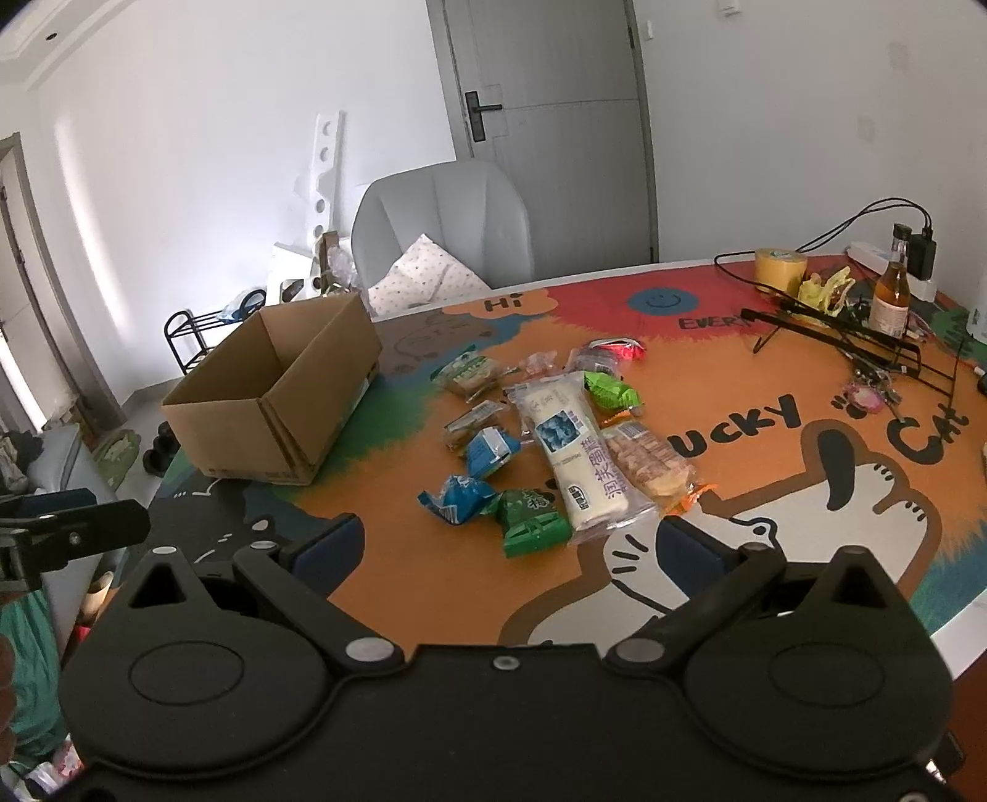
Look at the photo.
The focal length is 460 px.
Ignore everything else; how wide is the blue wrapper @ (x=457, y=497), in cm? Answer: 3.2 cm
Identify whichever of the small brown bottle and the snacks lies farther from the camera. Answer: The small brown bottle
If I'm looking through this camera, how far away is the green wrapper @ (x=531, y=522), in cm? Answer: 28.4 cm
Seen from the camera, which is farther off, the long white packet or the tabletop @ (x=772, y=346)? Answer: The tabletop
